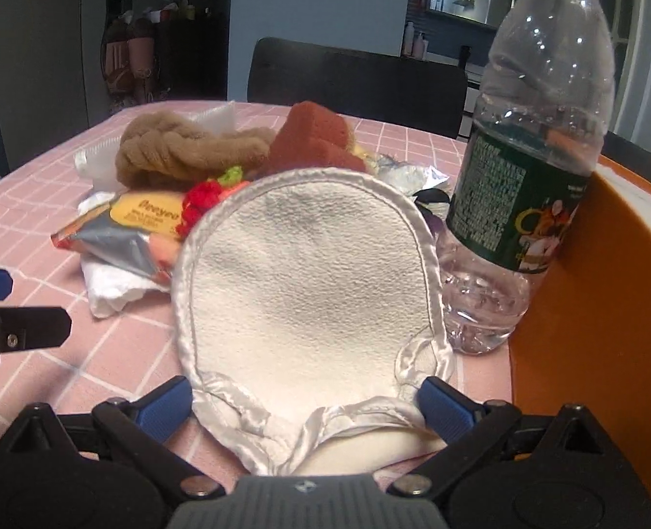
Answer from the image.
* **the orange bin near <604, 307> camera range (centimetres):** 11.2
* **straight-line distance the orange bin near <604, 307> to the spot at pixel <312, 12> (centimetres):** 194.8
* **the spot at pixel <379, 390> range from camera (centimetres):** 15.0
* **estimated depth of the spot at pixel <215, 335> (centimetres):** 16.1
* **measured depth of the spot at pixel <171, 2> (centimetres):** 240.7
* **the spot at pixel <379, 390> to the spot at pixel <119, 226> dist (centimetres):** 17.2
